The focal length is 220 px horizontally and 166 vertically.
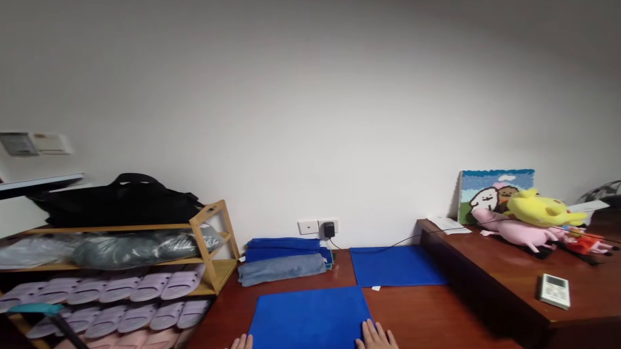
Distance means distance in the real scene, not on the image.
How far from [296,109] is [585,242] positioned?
1168mm

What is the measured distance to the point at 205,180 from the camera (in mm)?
912

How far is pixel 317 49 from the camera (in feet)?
3.068

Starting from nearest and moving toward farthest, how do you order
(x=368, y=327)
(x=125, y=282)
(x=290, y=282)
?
(x=368, y=327) < (x=290, y=282) < (x=125, y=282)

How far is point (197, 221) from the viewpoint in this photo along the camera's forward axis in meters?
0.667

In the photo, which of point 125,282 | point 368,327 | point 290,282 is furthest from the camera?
point 125,282

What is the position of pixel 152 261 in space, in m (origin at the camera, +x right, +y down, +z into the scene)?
(-0.501, 0.373, 0.709)

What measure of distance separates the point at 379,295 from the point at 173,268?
86.6 cm

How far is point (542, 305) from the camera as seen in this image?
0.379 metres

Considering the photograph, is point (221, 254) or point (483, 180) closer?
point (483, 180)

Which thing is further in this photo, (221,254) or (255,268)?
(221,254)

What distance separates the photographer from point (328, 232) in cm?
89.4

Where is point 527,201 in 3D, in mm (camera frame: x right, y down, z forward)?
(716, 116, 632)

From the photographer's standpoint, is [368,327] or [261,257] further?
[261,257]

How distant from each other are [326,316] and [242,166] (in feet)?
2.457

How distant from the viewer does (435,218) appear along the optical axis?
924 mm

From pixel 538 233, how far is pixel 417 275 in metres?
0.445

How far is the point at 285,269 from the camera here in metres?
0.794

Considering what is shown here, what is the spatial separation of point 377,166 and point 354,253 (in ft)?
1.747

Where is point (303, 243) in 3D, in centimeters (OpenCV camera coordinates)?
(-2.8, 38.7, 87.4)

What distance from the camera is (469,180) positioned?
854 millimetres

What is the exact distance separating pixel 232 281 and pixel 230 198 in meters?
0.421

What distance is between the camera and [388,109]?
1079 millimetres
